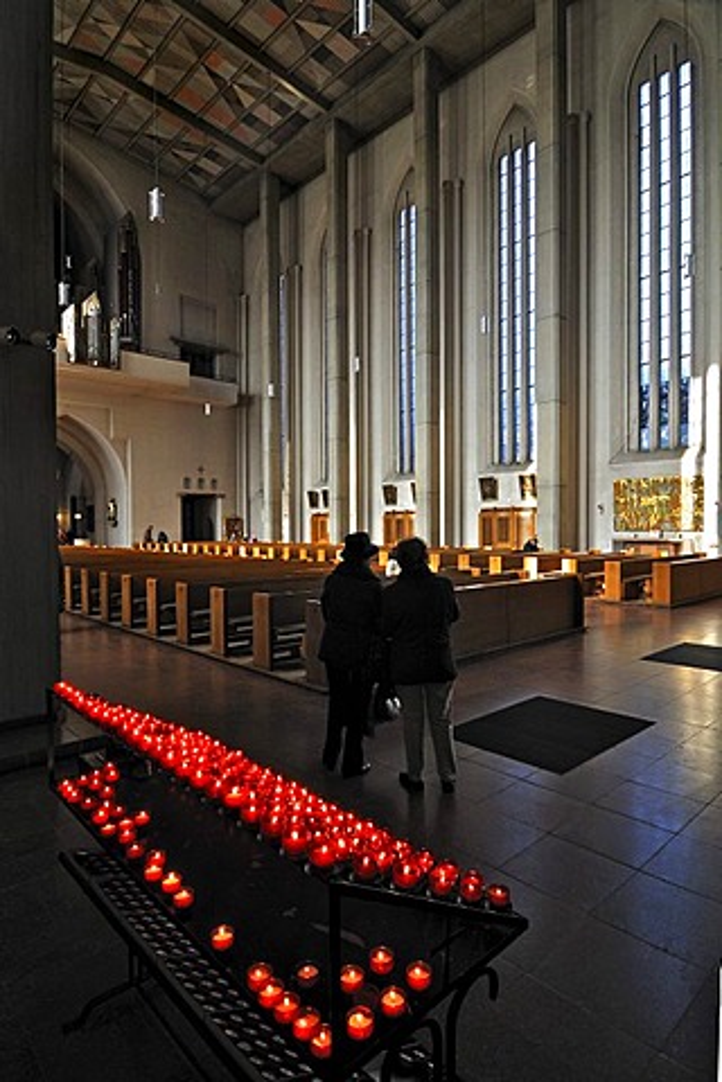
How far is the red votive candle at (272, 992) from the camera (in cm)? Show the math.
Endpoints: (281, 982), (261, 1006)
Real size: about 6.2 cm
Size in the image = sqrt((281 - 261)^2 + (1006 - 982)^2) = 31 px
Focal length: about 650 px
Distance = focal length * real size / size in the image = 650 * 6.2 / 31 = 130.0 cm
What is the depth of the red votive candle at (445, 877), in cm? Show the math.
Endpoints: (443, 861), (443, 897)
Real size: about 8.6 cm
Size in the image = 897 - 861 = 36 px
Distance = focal length * real size / size in the image = 650 * 8.6 / 36 = 155.3 cm
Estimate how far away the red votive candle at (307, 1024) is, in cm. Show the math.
Endpoints: (306, 1009), (305, 1042)
Real size: about 6.2 cm
Size in the image = sqrt((306 - 305)^2 + (1042 - 1009)^2) = 33 px
Distance = focal length * real size / size in the image = 650 * 6.2 / 33 = 122.1 cm
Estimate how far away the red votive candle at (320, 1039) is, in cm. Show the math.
Endpoints: (320, 1023), (320, 1059)
Real size: about 6.7 cm
Size in the image = 1059 - 1023 = 36 px
Distance = focal length * real size / size in the image = 650 * 6.7 / 36 = 121.0 cm
